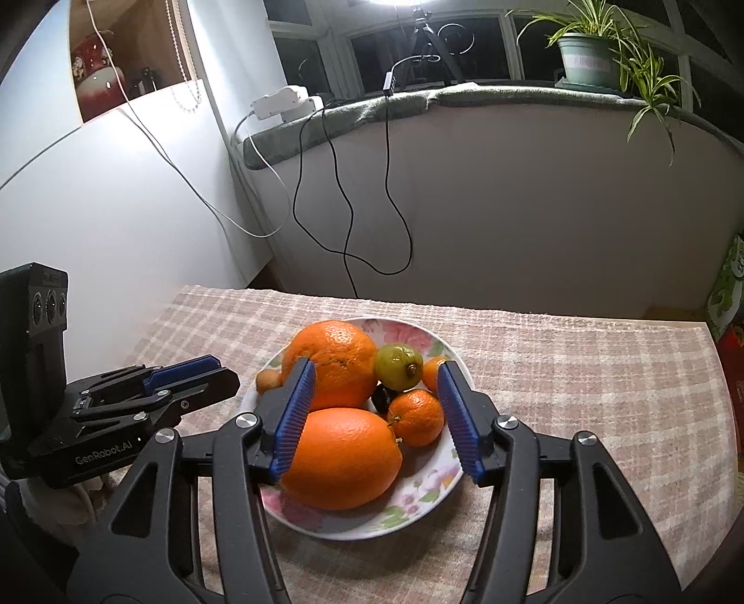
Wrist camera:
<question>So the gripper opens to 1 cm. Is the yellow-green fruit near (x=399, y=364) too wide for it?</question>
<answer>Yes.</answer>
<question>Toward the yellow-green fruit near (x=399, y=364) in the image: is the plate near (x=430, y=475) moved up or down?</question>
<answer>Up.</answer>
